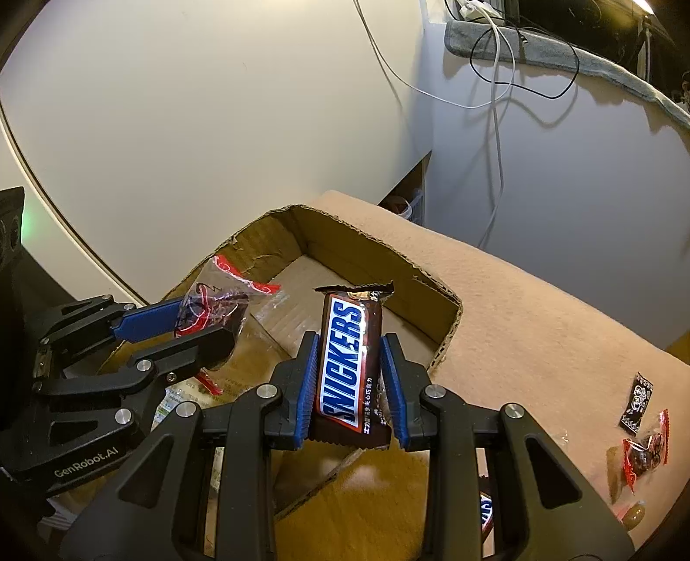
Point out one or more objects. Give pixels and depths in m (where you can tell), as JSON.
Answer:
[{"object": "black sachet", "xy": [637, 403]}, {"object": "tan table", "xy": [541, 329], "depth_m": 0.163}]

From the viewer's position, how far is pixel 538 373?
146 millimetres

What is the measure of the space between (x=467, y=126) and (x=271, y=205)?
453mm

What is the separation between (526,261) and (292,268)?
644mm

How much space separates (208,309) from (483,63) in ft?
1.833

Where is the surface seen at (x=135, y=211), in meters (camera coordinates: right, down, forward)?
(-0.175, -0.055, 0.167)

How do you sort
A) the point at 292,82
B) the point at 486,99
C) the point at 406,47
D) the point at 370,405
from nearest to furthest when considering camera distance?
the point at 370,405, the point at 292,82, the point at 406,47, the point at 486,99

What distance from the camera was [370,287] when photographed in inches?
4.82

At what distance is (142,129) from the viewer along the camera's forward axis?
139 mm

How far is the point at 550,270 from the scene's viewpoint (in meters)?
0.552

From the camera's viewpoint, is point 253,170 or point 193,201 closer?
point 193,201

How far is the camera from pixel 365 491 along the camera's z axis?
130 mm

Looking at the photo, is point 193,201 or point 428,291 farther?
point 193,201

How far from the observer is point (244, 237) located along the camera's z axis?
0.203 metres

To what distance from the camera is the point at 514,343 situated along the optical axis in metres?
0.164

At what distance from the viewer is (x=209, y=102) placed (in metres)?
0.174

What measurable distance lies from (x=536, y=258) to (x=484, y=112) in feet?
1.288

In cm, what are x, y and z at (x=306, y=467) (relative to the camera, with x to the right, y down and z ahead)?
(-2.5, 12.3, 14.3)
